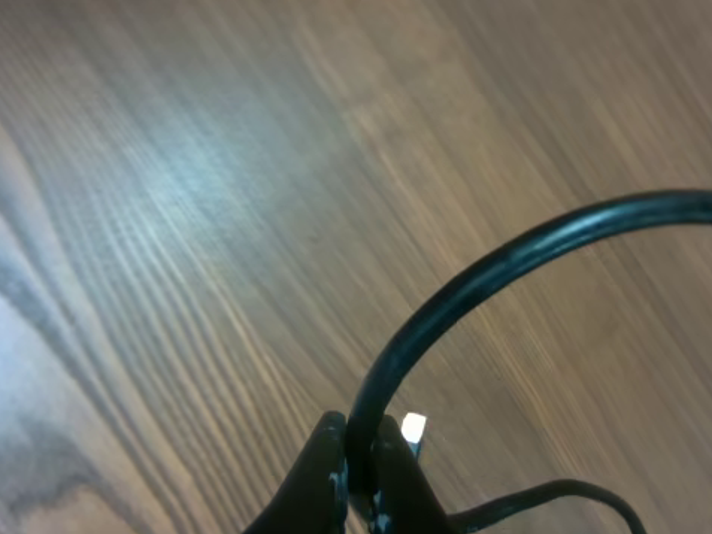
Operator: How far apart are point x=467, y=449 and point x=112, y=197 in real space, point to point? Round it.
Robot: about 26 centimetres
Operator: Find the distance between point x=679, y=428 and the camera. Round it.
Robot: about 36 centimetres
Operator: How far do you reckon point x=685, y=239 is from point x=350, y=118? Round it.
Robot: about 28 centimetres
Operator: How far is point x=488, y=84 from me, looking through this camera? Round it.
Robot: about 35 centimetres
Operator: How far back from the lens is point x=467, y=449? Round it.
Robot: about 31 centimetres
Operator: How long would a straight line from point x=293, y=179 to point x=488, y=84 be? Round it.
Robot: about 16 centimetres
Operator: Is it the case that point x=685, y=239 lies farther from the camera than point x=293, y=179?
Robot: yep
